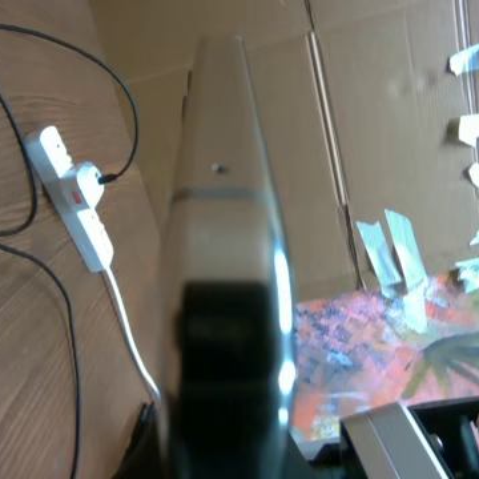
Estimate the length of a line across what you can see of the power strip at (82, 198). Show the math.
True size ≈ 20.0 cm
Edge pixels: (44, 128), (113, 254)
Size in pixels = √((113 − 44)² + (254 − 128)²) = 144 px
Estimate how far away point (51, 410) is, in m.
0.451
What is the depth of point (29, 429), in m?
0.409
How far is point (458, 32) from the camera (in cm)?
89.7
